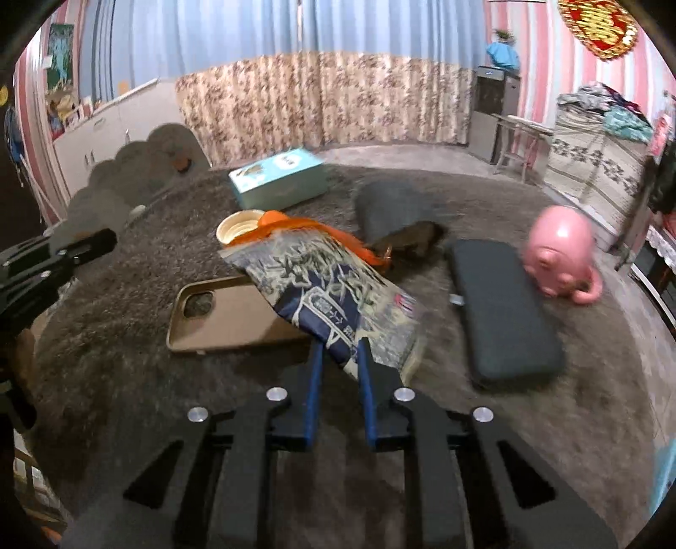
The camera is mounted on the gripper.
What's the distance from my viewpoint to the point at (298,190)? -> About 307mm from the camera.
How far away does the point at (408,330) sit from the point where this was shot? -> 148mm from the camera.
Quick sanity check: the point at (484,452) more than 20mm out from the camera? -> Yes.
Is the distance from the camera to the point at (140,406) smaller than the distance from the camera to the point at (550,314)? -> Yes.
